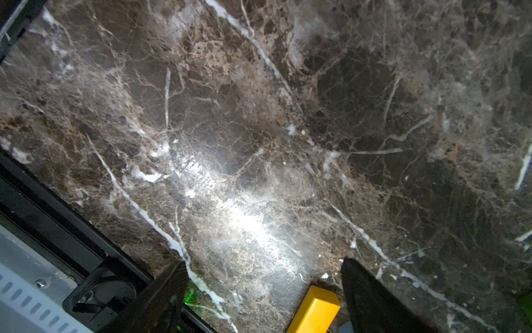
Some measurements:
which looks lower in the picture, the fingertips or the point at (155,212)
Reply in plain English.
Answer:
The fingertips are lower in the picture.
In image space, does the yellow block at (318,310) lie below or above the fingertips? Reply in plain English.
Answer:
The yellow block at (318,310) appears below the fingertips in the image.
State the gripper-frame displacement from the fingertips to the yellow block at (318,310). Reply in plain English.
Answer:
To get to the yellow block at (318,310): 2.2 inches right, 4.6 inches down and 1.5 inches forward.
